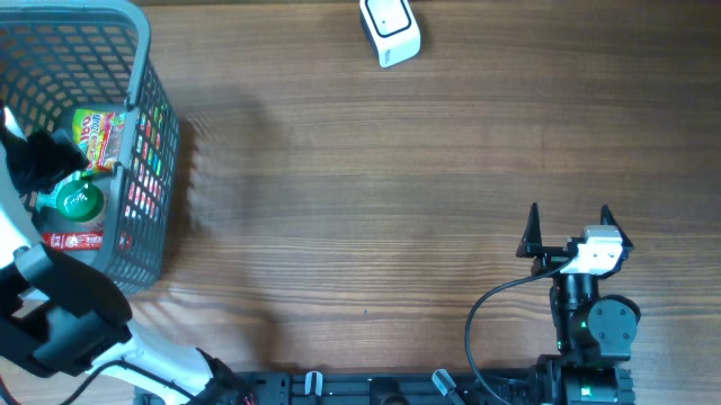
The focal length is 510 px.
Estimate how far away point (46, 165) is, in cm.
68.9
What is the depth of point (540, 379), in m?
0.70
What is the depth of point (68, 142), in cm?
72.0
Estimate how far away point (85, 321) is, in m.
0.47
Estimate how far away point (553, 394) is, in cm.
63.6
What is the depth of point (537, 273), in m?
0.73
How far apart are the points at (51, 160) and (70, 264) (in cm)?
30.7
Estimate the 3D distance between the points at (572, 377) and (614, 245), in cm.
18.8
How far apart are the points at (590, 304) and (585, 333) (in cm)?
3.6
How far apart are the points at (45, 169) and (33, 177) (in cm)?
2.3
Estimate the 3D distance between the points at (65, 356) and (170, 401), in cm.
20.3
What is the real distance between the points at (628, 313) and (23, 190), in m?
0.77
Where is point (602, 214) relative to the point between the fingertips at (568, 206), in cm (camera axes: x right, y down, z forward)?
4.7, 1.1, -0.4
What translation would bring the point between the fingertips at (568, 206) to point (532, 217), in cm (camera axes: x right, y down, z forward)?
-5.9, 1.6, -2.0
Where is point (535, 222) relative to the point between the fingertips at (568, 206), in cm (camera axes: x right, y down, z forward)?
-5.6, 2.2, -2.7
